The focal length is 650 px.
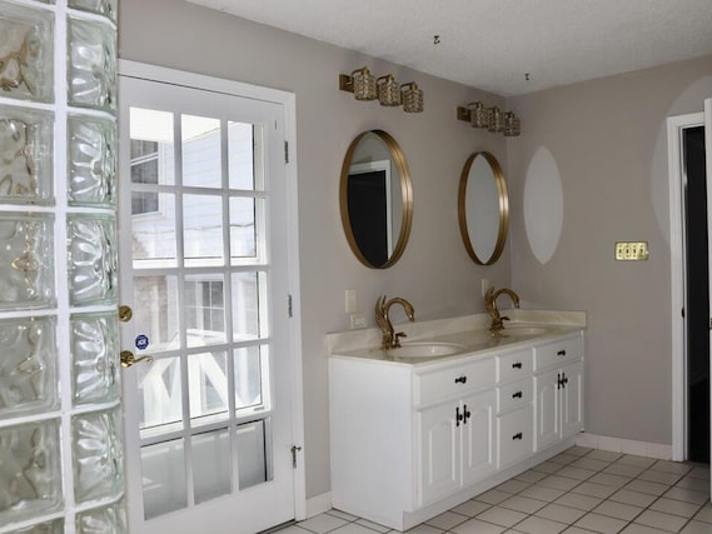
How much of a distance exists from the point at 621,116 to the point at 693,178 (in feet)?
1.95

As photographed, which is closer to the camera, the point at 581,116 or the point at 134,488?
the point at 134,488

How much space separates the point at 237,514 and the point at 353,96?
7.22ft

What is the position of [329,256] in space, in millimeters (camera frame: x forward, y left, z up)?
(3418, 138, 52)

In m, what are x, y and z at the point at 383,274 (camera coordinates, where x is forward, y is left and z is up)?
(3.73, -0.16, -0.04)

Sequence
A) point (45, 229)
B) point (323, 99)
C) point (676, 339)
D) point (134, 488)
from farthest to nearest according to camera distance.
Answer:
point (676, 339) > point (323, 99) > point (134, 488) > point (45, 229)

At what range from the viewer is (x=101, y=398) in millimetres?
1176

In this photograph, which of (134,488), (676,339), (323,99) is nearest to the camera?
(134,488)

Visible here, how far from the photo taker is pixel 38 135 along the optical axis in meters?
1.10

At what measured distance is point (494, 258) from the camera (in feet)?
15.2

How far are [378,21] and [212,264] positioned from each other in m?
1.40

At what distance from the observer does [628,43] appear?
3618 mm

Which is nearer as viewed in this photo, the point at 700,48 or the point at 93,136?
the point at 93,136

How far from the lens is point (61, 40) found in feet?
3.66

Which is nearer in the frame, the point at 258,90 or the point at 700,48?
the point at 258,90

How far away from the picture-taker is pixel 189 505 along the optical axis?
2802 millimetres

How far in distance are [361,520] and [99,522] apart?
2212mm

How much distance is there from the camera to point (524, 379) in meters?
3.79

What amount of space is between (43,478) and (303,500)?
7.52 feet

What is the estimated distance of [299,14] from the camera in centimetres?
300

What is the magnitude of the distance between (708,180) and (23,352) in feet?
10.7

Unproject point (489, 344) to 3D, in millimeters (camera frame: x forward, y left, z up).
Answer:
(3696, -753, -437)

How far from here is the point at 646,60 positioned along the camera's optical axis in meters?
3.98
